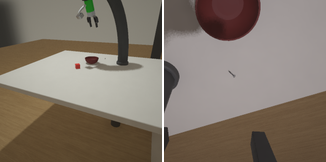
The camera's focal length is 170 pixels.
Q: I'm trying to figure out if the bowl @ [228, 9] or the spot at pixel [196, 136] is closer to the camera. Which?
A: bowl @ [228, 9]
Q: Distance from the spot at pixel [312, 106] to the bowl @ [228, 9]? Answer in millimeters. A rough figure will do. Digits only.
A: 1371
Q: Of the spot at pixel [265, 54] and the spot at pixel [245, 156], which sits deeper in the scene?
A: spot at pixel [245, 156]
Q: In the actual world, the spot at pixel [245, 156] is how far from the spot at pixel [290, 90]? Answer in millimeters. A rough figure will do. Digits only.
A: 1820
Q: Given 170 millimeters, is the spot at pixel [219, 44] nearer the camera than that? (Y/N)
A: N
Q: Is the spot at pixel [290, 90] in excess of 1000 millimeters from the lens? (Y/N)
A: N
